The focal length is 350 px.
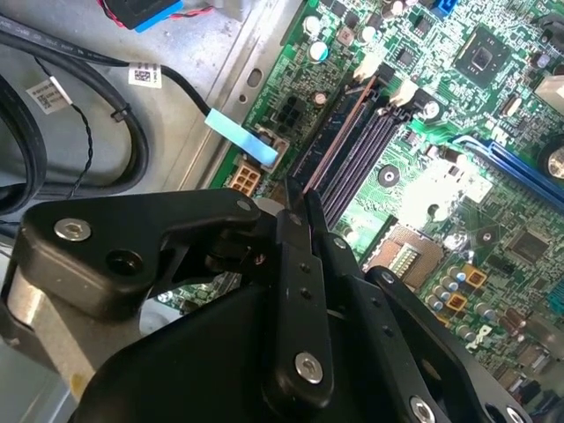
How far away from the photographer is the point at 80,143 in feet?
0.575

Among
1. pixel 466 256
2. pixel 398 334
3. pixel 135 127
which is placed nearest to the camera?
pixel 398 334

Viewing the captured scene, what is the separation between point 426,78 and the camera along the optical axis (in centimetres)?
17.1

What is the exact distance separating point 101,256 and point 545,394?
270 mm

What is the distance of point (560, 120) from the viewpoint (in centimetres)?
18.6

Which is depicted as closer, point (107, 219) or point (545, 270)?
point (107, 219)

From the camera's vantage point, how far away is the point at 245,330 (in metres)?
0.074

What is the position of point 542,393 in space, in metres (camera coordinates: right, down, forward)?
(0.164, 0.115, 0.217)

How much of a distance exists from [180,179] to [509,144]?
0.179 meters

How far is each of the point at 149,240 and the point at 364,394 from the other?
0.181ft

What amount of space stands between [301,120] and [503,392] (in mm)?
131

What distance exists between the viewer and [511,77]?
0.575ft

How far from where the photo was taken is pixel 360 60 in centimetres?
16.5

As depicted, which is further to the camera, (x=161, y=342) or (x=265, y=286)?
(x=265, y=286)

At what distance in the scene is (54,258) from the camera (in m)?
0.062

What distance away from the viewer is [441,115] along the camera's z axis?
7.02 inches

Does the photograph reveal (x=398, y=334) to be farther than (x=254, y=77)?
No

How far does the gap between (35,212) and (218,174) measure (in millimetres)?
111

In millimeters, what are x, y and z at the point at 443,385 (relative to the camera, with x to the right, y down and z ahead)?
(41, 44, 86)

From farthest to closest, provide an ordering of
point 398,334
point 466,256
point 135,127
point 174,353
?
1. point 466,256
2. point 135,127
3. point 398,334
4. point 174,353

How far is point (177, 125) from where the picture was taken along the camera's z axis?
0.178 meters

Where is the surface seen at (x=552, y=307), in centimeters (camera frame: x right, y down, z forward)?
(17.5, 6.2, 22.3)

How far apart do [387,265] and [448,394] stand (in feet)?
0.396
